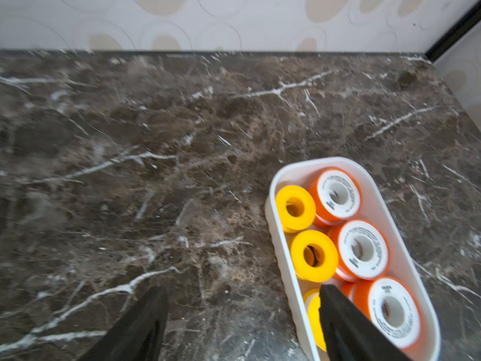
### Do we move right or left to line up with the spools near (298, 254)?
Right.

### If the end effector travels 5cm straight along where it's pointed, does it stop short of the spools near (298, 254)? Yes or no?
Yes.

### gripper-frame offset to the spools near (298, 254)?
Right 7.1cm; down 10.5cm; forward 12.6cm.

